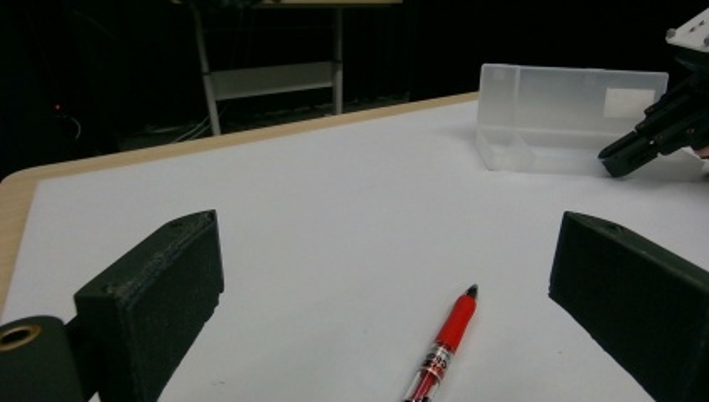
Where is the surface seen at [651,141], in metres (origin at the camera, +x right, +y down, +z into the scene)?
(0.292, -0.059, 0.355)

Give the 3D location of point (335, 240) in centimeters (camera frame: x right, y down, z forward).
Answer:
(-1.5, 3.0, 27.9)

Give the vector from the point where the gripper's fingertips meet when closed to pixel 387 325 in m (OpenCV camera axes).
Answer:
(0.009, 0.065, 0.099)

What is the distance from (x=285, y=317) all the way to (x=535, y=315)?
0.15m

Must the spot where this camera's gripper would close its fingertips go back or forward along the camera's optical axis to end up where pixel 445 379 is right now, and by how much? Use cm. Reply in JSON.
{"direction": "forward", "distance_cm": 7.1}

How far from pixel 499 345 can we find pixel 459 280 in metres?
0.05

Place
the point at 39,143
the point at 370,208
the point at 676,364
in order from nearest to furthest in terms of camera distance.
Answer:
the point at 676,364
the point at 370,208
the point at 39,143

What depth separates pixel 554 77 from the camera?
1.356 feet

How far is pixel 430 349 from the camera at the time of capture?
0.19m

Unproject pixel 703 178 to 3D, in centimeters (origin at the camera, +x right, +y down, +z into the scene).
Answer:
(36.1, -2.4, 37.4)

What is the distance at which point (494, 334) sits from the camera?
0.683ft

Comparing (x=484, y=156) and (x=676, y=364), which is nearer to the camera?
(x=676, y=364)

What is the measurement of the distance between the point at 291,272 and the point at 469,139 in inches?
11.81

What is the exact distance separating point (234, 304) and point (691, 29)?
1.429 ft

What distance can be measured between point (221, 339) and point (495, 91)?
38.8cm

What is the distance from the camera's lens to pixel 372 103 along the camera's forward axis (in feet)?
9.00

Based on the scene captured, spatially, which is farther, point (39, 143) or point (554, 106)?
point (39, 143)

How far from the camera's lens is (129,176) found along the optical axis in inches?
14.08

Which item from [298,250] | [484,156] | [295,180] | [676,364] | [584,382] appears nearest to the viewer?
[676,364]

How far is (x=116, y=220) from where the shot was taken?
0.30 metres

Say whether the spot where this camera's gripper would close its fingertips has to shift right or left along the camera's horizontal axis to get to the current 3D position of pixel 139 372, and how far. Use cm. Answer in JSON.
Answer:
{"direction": "left", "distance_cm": 4.6}

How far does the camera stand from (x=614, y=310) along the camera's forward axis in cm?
7.9

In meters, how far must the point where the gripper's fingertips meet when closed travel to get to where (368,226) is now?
0.18

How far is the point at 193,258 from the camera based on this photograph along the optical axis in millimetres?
77

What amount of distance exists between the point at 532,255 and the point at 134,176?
36.7cm

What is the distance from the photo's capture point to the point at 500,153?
1.228ft
